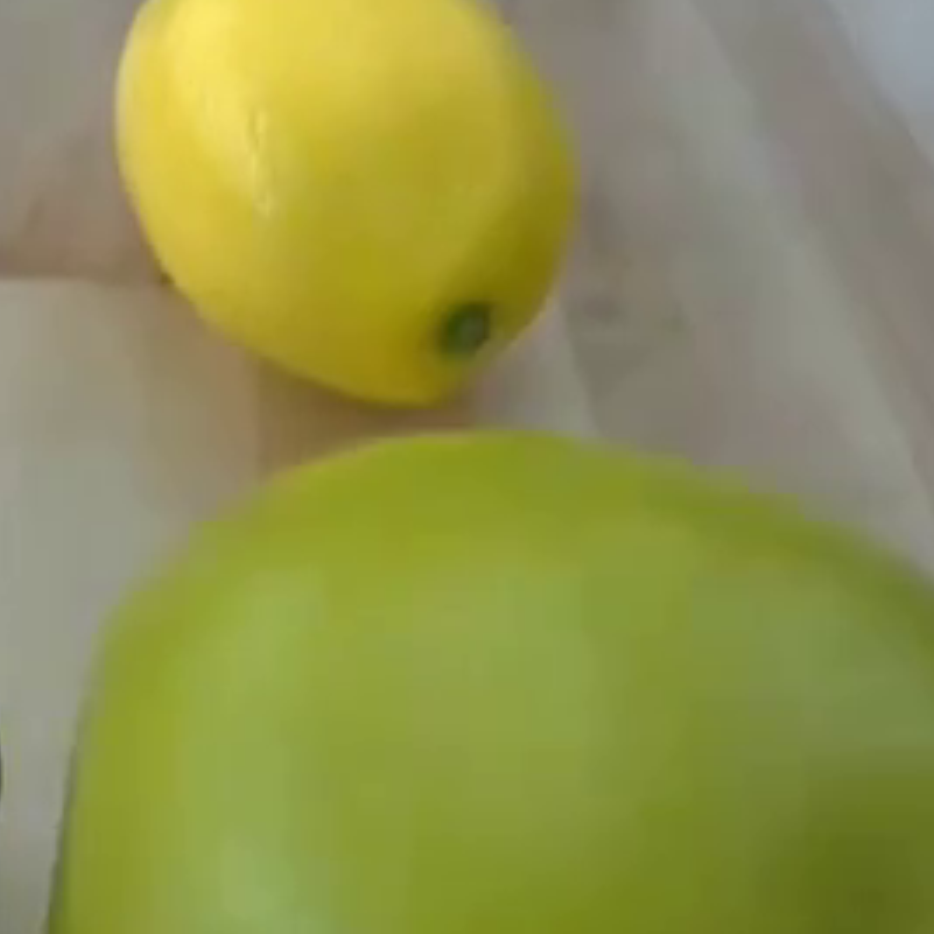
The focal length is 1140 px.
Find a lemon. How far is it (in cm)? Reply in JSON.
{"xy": [337, 120], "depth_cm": 12.8}
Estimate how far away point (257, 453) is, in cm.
16.0
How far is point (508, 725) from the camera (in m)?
0.058
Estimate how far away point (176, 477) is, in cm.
15.7
